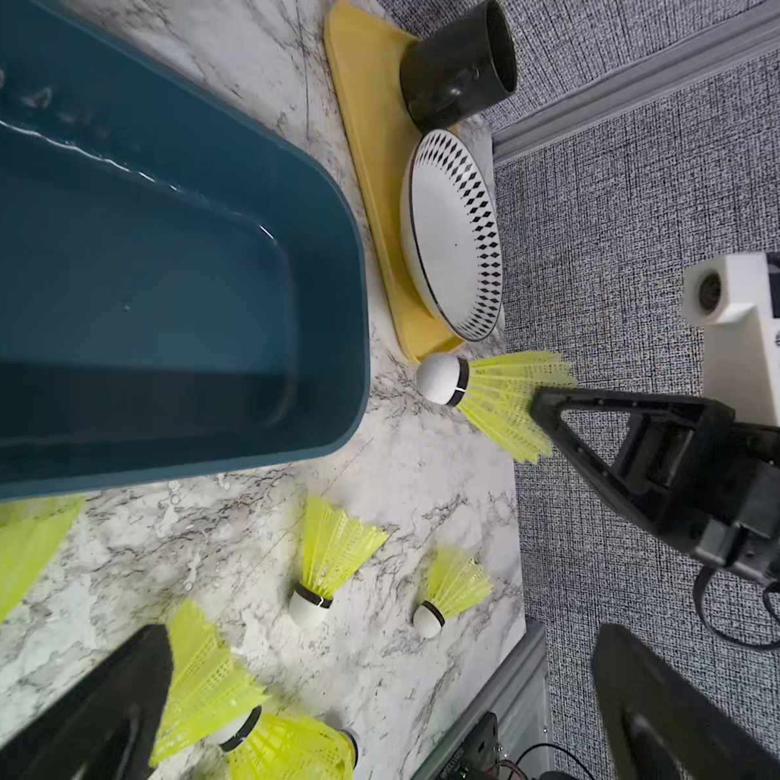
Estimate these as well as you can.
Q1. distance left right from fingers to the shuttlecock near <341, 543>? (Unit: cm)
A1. 2.0 centimetres left

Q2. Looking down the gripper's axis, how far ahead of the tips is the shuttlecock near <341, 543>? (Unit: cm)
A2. about 15.1 centimetres

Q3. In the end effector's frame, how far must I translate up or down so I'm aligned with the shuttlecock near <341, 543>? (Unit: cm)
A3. 11.9 centimetres down

